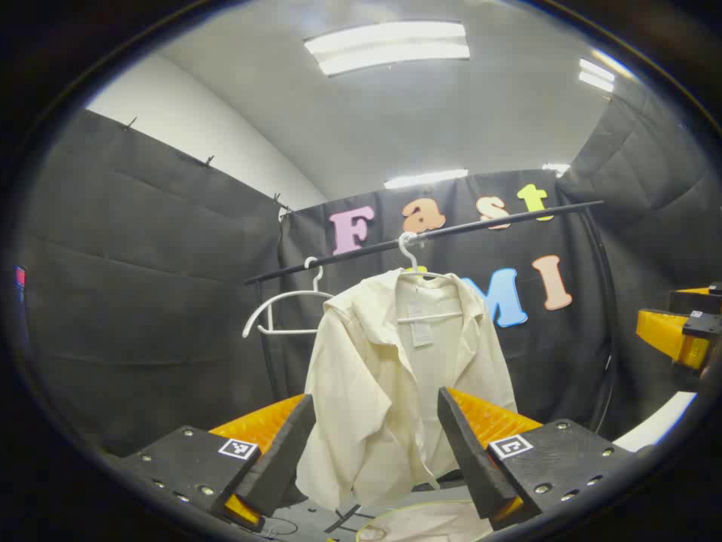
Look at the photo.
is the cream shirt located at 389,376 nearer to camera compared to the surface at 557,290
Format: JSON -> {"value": true}
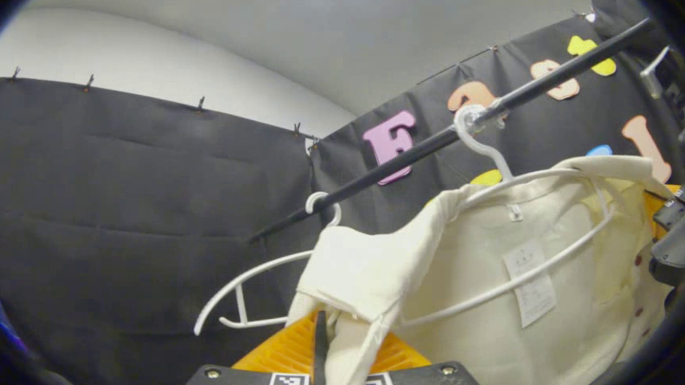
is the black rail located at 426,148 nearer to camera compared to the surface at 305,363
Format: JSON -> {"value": false}
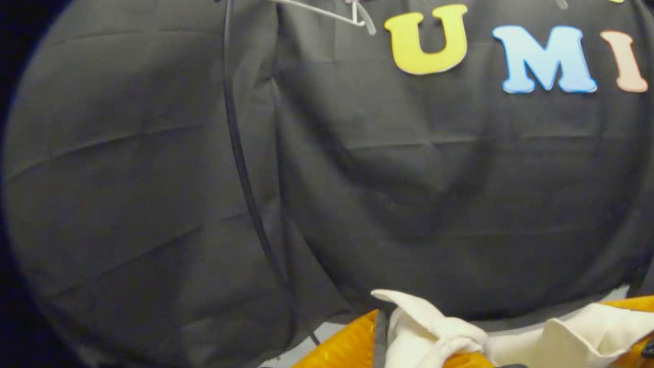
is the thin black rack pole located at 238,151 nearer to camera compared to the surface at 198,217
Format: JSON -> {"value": true}
